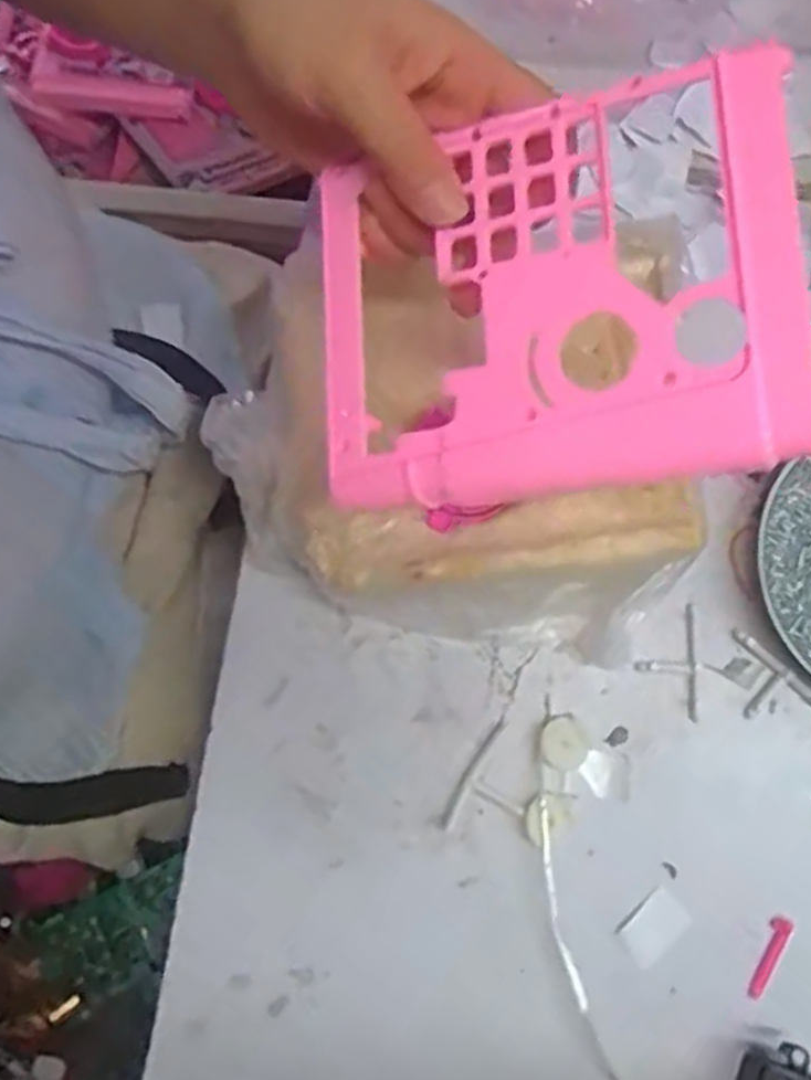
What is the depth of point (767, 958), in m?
0.374
